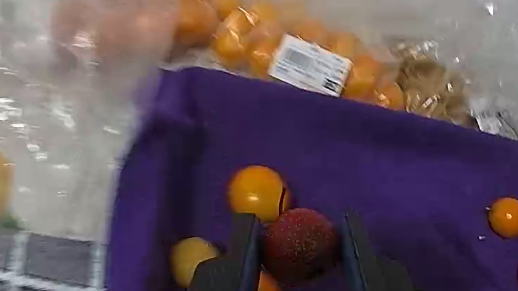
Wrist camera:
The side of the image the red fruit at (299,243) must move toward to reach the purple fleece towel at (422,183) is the right.
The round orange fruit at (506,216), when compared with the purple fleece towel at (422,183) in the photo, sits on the right.
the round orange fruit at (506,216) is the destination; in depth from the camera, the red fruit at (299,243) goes farther
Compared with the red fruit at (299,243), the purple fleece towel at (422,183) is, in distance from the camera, farther.
